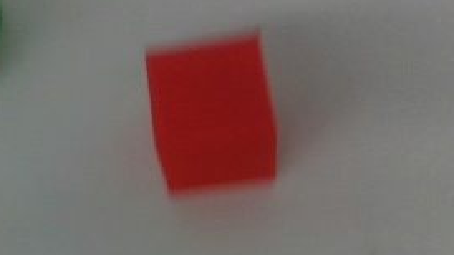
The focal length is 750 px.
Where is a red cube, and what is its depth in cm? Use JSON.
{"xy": [211, 115], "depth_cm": 29.8}
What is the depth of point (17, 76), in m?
0.384
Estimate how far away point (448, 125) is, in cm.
33.8
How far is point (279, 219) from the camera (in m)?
0.333
